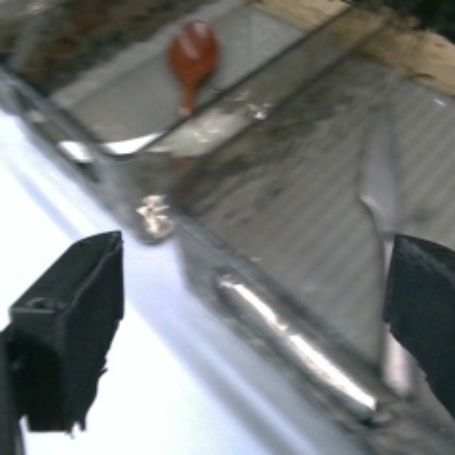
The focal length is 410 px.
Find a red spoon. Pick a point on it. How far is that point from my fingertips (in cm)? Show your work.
Where the fingertips would meet: at (246, 251), depth ≈ 11.2 cm
Red spoon: at (192, 55), depth ≈ 31.9 cm
Ahead = object depth - fingertip depth = 31.9 - 11.2 = 20.7 cm
Right of the fingertips ≈ -2.5 cm
Down from the fingertips ≈ -14.0 cm
Distance = √(ahead² + right² + down²) = √(20.7² + (-2.5)² + (-14.0)²) = 25.1 cm
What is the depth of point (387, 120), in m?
0.291
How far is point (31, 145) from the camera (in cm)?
30.1
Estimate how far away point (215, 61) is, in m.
0.325
